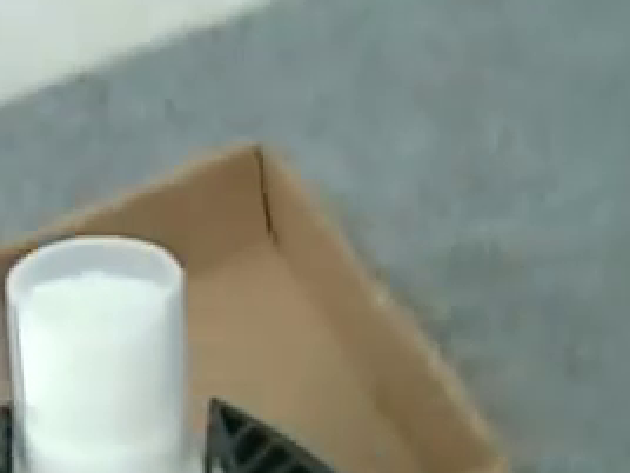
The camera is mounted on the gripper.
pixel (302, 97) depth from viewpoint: 48.6 cm
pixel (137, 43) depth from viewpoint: 52.5 cm
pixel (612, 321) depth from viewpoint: 39.4 cm
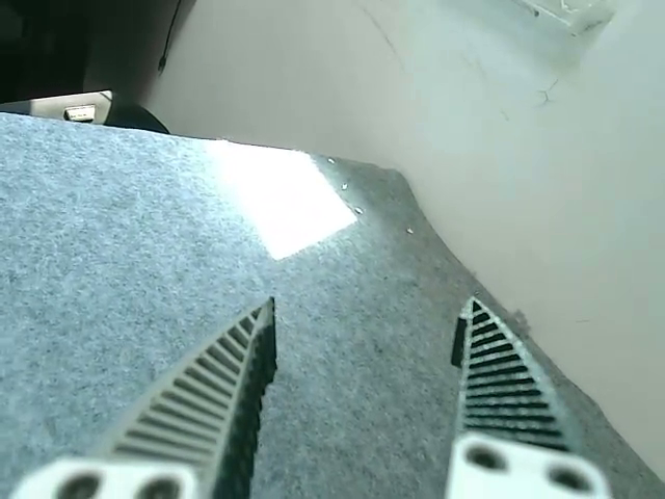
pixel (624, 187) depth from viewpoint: 46.0 cm
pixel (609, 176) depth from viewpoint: 47.1 cm
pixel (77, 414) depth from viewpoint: 23.1 cm
